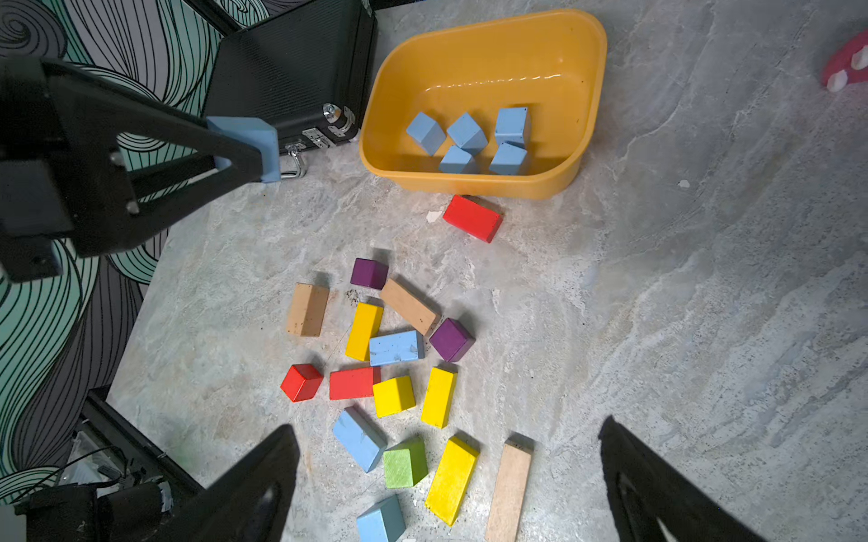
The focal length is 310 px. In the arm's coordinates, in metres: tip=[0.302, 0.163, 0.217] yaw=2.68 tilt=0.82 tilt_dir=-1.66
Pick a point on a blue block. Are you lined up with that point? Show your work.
Blue block: at (360, 437)
Where the gripper would land if lowered straight down: (525, 391)
Error right in the image ~ -0.171 m
Error up in the image ~ -0.047 m
Image right, in the arm's axes = (cos(yaw), sin(yaw)) = (cos(2.68), sin(2.68)) = (-0.895, 0.445)
Image up, in the arm's axes = (-sin(yaw), cos(yaw)) = (-0.445, -0.895)
Move = error right * image right + error up * image up = -0.171 * (-0.895, 0.445) + (-0.047) * (-0.445, -0.895) = (0.174, -0.034) m
Goal = tip + move = (0.302, 0.163) + (0.174, -0.034) = (0.476, 0.129) m
Distance to move = sqrt(0.174**2 + (-0.034)**2) = 0.177 m
Lined up (within 0.02 m)? 0.177 >= 0.02, so no
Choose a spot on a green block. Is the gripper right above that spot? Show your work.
Green block: at (405, 465)
Where the gripper would land if lowered straight down: (525, 391)
Error right in the image ~ -0.112 m
Error up in the image ~ -0.064 m
Image right, in the arm's axes = (cos(yaw), sin(yaw)) = (cos(2.68), sin(2.68)) = (-0.895, 0.445)
Image up, in the arm's axes = (-sin(yaw), cos(yaw)) = (-0.445, -0.895)
Move = error right * image right + error up * image up = -0.112 * (-0.895, 0.445) + (-0.064) * (-0.445, -0.895) = (0.129, 0.007) m
Goal = tip + move = (0.302, 0.163) + (0.129, 0.007) = (0.431, 0.170) m
Distance to move = sqrt(0.129**2 + 0.007**2) = 0.129 m
Lined up (within 0.02 m)? 0.129 >= 0.02, so no
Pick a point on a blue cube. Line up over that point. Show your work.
Blue cube: at (426, 132)
Where the gripper would land if lowered straight down: (525, 391)
Error right in the image ~ -0.091 m
Error up in the image ~ 0.266 m
Image right, in the arm's axes = (cos(yaw), sin(yaw)) = (cos(2.68), sin(2.68)) = (-0.895, 0.445)
Image up, in the arm's axes = (-sin(yaw), cos(yaw)) = (-0.445, -0.895)
Move = error right * image right + error up * image up = -0.091 * (-0.895, 0.445) + 0.266 * (-0.445, -0.895) = (-0.037, -0.279) m
Goal = tip + move = (0.302, 0.163) + (-0.037, -0.279) = (0.265, -0.116) m
Distance to move = sqrt((-0.037)**2 + (-0.279)**2) = 0.281 m
Lined up before moving (within 0.02 m)? 0.281 >= 0.02, so no
